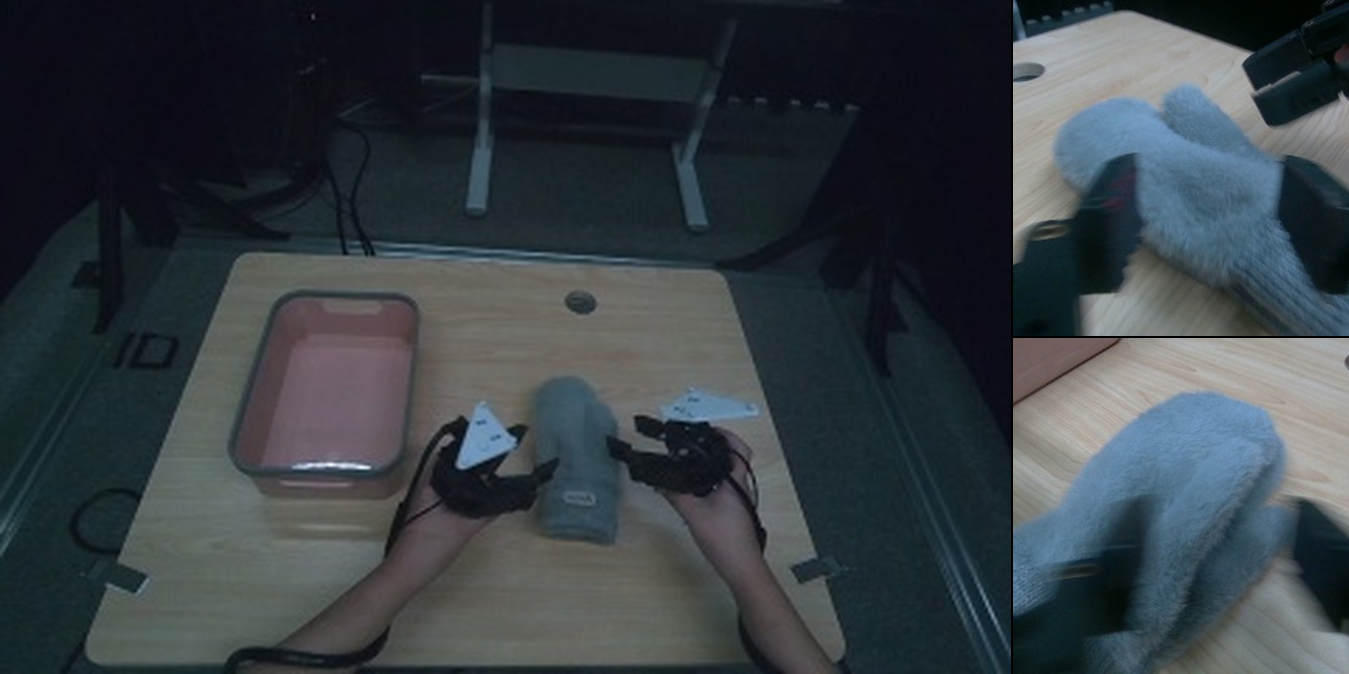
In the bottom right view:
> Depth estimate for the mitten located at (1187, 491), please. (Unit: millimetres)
In this image, the depth of the mitten located at (1187, 491) is roughly 122mm.
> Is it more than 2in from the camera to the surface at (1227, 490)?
yes
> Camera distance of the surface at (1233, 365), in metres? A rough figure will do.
The distance between the lens and the surface at (1233, 365) is 0.31m.
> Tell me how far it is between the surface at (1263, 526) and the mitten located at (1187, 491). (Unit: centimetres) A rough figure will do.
The straight-line distance between the surface at (1263, 526) and the mitten located at (1187, 491) is 5cm.
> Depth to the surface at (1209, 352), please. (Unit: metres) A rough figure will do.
The range from the camera to the surface at (1209, 352) is 0.33m.
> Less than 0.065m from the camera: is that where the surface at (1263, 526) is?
no
